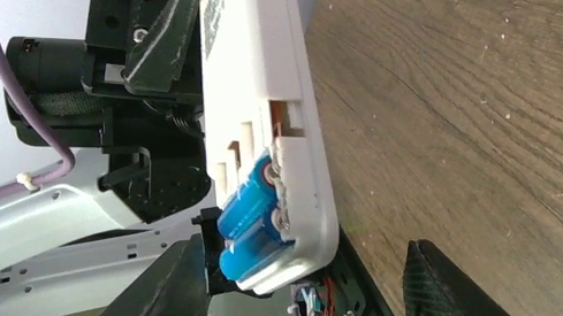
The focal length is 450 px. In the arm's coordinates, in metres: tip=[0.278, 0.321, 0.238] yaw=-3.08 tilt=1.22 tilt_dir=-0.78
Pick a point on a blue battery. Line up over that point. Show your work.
Blue battery: pixel (260, 243)
Spot straight below the gripper: (322, 266)
Error right in the picture ~ -0.010 m
Error up in the picture ~ 0.005 m
Picture right, in the arm's axes = (cos(yaw), sin(yaw)) = (cos(-3.08), sin(-3.08)) = (-0.998, -0.062)
Picture up, in the arm's axes = (-sin(yaw), cos(yaw)) = (0.062, -0.998)
Move = error right * picture right + error up * picture up = -0.010 * (-0.998, -0.062) + 0.005 * (0.062, -0.998) = (0.010, -0.004) m
New position = tip + move = (0.278, 0.321) + (0.010, -0.004) = (0.288, 0.317) m
Distance to move = sqrt(0.010**2 + (-0.004)**2) = 0.011 m
Lined up to begin with (within 0.02 m)? 0.011 < 0.02, so yes
